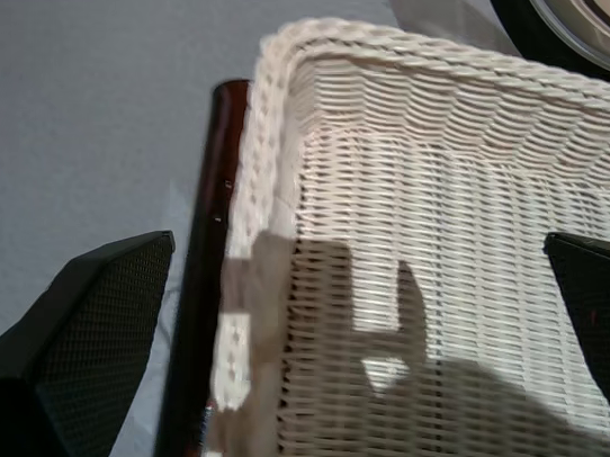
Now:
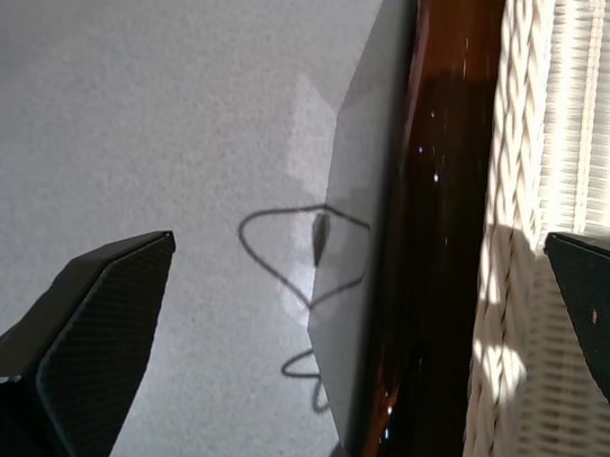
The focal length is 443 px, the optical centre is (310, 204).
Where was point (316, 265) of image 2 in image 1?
hidden
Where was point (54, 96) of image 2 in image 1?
out of view
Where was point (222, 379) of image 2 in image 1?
out of view
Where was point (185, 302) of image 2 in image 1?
hidden
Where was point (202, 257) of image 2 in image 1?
hidden
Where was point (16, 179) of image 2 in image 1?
out of view
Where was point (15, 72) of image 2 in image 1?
out of view
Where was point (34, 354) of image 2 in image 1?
on the gripper
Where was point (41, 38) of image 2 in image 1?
out of view
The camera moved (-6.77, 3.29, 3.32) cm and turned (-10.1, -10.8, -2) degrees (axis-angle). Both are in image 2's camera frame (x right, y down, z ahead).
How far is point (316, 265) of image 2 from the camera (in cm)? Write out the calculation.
Match in image 1: hidden, so can't triangulate
Depth by eye ~ 58.1 cm
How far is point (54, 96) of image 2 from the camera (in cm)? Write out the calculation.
Match in image 1: out of view, so can't triangulate
Depth by eye ~ 65.8 cm
